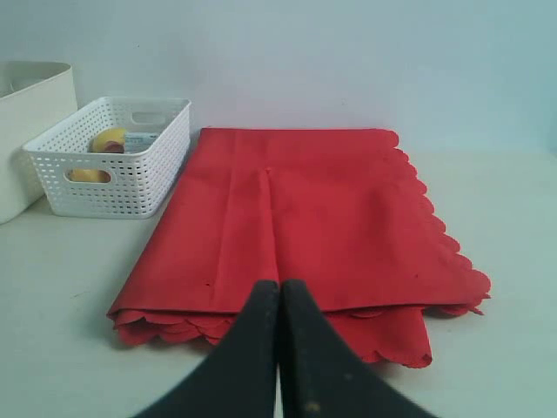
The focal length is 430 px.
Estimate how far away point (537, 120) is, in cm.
66.3
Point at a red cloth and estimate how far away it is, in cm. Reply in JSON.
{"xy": [327, 209], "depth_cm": 51.6}
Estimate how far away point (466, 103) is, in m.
0.65
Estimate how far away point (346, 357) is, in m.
0.08
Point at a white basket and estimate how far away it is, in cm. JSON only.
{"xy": [142, 176], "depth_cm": 49.4}
